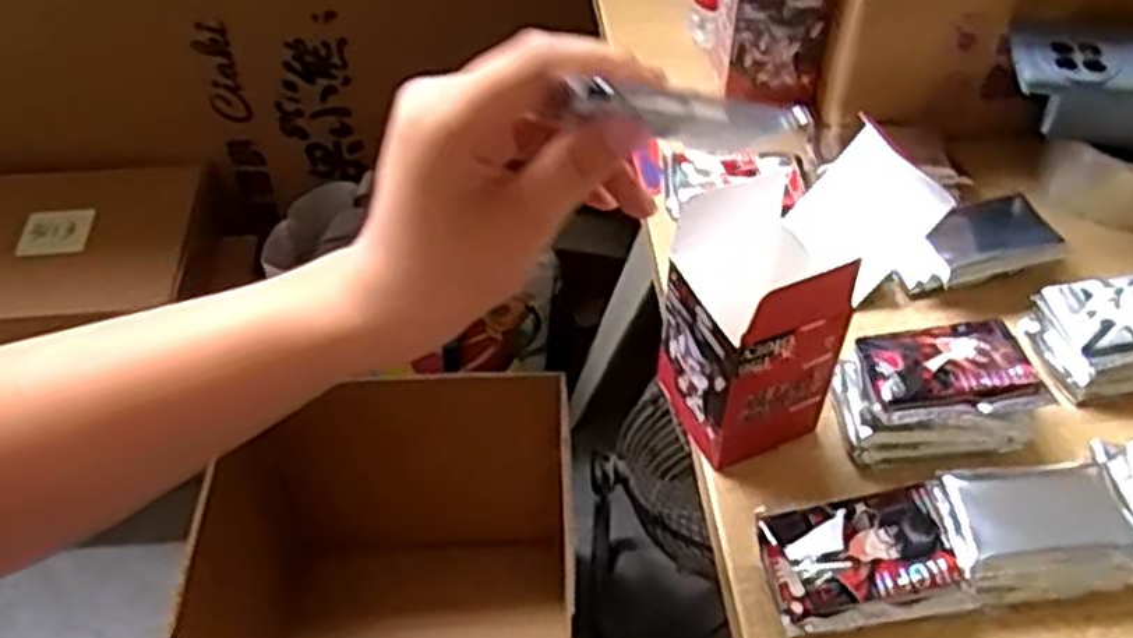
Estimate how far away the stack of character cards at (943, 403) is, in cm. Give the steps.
Edge pixels: (835, 412), (1048, 388)
True span ≈ 11.4 cm
Apparent span = √((1048 − 835)² + (412 − 388)²) = 214 px
Focal length ≈ 980 px
Distance from the camera = focal length × true span / apparent span = 980 × 11.4 / 214 = 52.2 cm
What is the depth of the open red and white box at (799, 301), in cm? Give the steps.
Edge pixels: (872, 121), (683, 427)
True span ≈ 18.0 cm
Apparent span = √((872 − 683)² + (427 − 121)²) = 360 px
Distance from the camera = focal length × true span / apparent span = 980 × 18.0 / 360 = 49.0 cm
